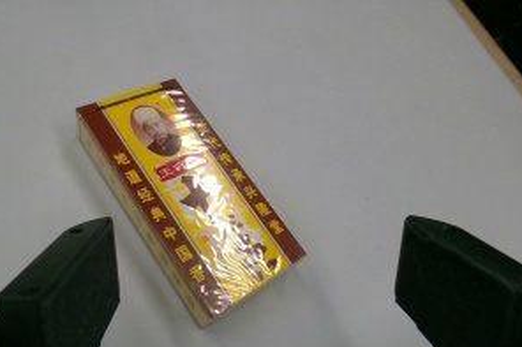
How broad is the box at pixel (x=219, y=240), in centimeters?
6.1 centimeters

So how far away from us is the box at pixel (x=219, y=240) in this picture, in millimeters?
176 millimeters

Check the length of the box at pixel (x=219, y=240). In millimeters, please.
118 millimeters

